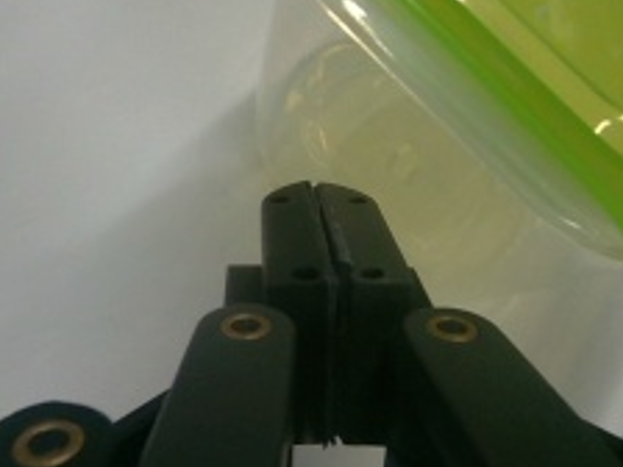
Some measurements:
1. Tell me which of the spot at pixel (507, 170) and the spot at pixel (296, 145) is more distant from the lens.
spot at pixel (507, 170)
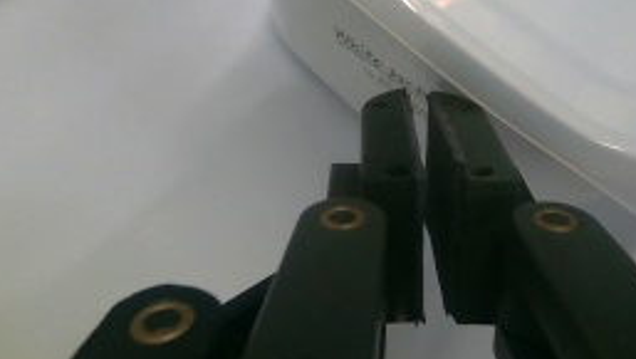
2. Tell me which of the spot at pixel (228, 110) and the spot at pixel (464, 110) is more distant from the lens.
spot at pixel (228, 110)
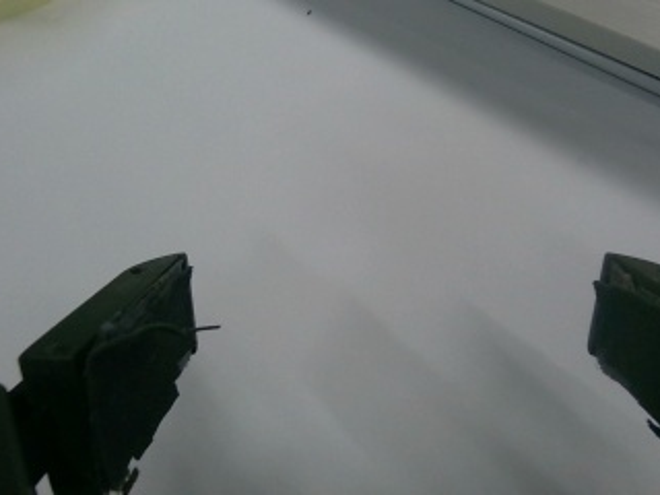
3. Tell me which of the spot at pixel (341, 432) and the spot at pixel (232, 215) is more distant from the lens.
spot at pixel (232, 215)
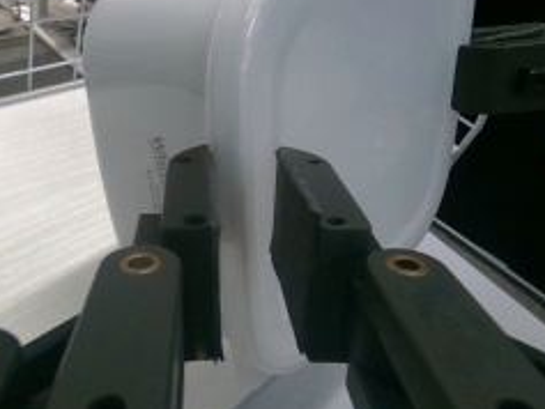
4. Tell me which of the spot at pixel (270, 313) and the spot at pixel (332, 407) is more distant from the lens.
spot at pixel (332, 407)
